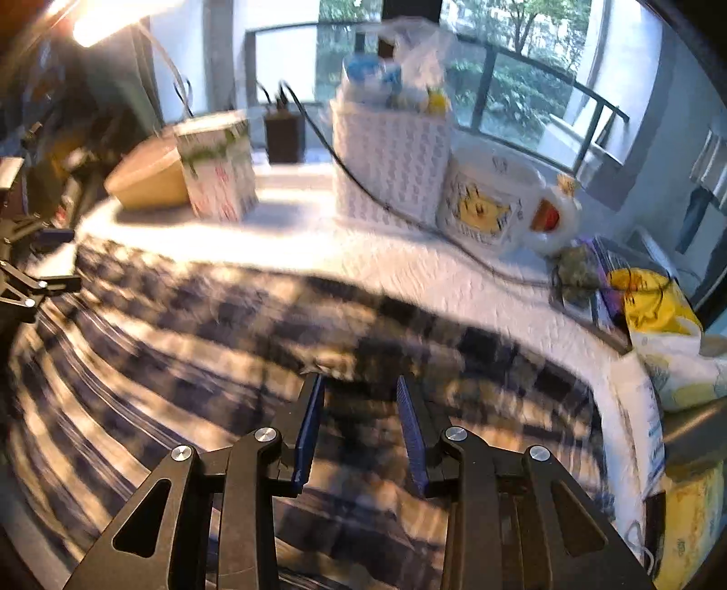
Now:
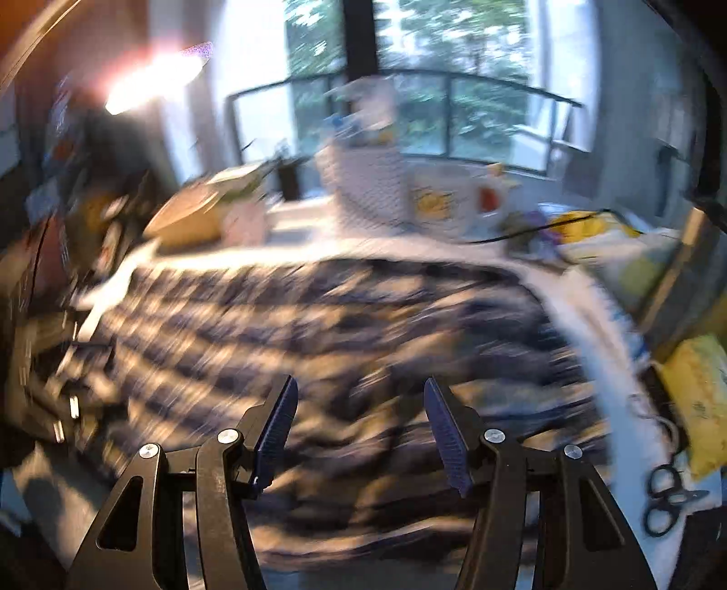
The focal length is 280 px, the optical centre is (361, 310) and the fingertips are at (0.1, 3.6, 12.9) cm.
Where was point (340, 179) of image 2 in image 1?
[355, 147]
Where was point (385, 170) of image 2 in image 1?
[420, 148]
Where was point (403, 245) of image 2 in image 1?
[426, 265]
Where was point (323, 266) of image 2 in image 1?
[308, 287]
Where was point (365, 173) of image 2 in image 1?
[393, 145]
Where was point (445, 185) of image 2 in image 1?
[497, 188]
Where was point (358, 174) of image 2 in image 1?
[382, 145]
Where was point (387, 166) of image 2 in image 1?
[424, 142]
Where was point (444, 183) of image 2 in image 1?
[497, 185]
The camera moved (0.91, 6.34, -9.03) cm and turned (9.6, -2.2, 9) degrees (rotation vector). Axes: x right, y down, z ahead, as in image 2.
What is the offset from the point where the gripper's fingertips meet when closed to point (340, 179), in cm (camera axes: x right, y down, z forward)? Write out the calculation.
Match in image 1: (355, 147)
Lens distortion: large, but it mostly cancels out here
With the camera's turn undone = (355, 147) rotated by (-9.6, 2.2, -9) degrees = (346, 207)
Shift in y = 207 - 179 = 28 px
Pixels from centre = 207 - 310 = -103 px
Depth = (focal length * move down - pixels from centre * move ahead) / shift = (280 * 6.34 - (-103) * (-9.03)) / 28 = (1775.2 - 930.09) / 28 = 845.11 / 28 = 30.2 cm
Right of the camera ~ -2.6 cm
Down from the camera ~ -15.3 cm
From the fingertips = (right, down, depth) - fingertips = (-2.6, -15.3, 30.2) - (0.1, 3.6, 12.9) = (-2.7, -18.9, 17.3) cm
Between the fingers? no
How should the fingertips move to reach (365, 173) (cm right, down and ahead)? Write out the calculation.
Match in image 1: (393, 145)
Lens distortion: large, but it mostly cancels out here
With the camera's turn undone = (393, 145) rotated by (-9.6, 2.2, -9) degrees = (380, 199)
Shift in y = 199 - 173 = 26 px
Pixels from centre = 199 - 310 = -111 px
Depth = (focal length * move down - pixels from centre * move ahead) / shift = (280 * 6.34 - (-111) * (-9.03)) / 26 = (1775.2 - 1002.33) / 26 = 772.87 / 26 = 29.7 cm
Right of the camera ~ 0.5 cm
Down from the camera ~ -15.9 cm
From the fingertips = (right, down, depth) - fingertips = (0.5, -15.9, 29.7) - (0.1, 3.6, 12.9) = (0.4, -19.5, 16.8) cm
Between the fingers? no
